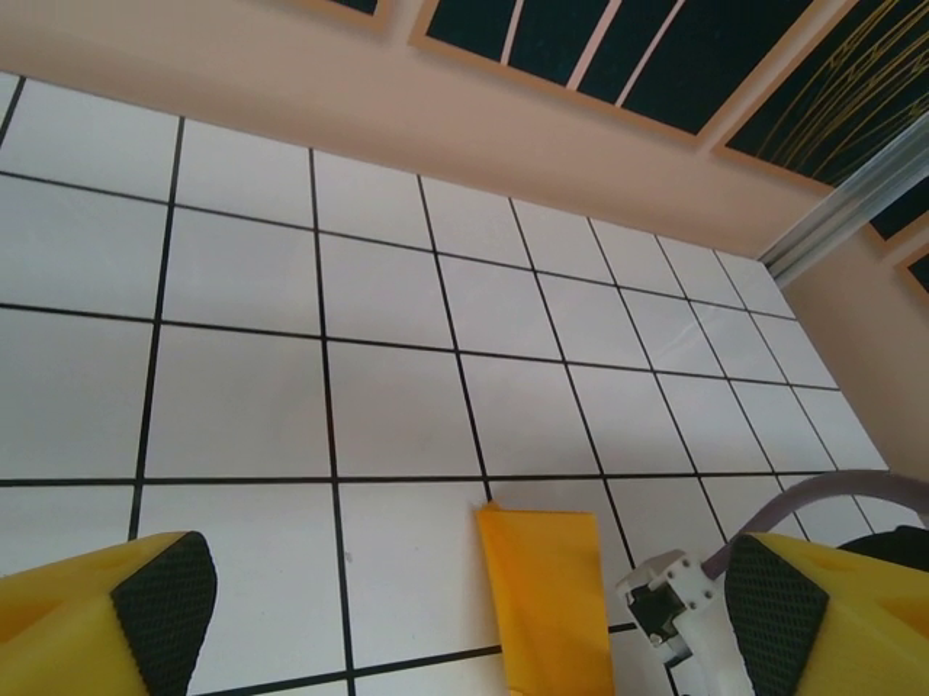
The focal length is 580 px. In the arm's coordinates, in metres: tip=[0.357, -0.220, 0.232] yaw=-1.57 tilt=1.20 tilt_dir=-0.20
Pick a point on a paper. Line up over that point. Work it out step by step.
Paper: pixel (549, 596)
Where the gripper would land: below the image
Gap right in the image ≈ 0.163 m
Gap up in the image ≈ 0.073 m
Image right, in the arm's axes = (cos(yaw), sin(yaw)) = (cos(-1.57), sin(-1.57)) = (0.001, -1.000)
Image up, in the arm's axes = (-sin(yaw), cos(yaw)) = (1.000, 0.001)
Move = gap right × image right + gap up × image up = 0.163 × (0.001, -1.000) + 0.073 × (1.000, 0.001) = (0.073, -0.163) m
Target = tip + move = (0.357, -0.220) + (0.073, -0.163) = (0.430, -0.383) m
Length of the move = √(0.073² + (-0.163)²) = 0.179 m
Lined up to begin with (within 0.02 m)? 0.179 ≥ 0.02, so no
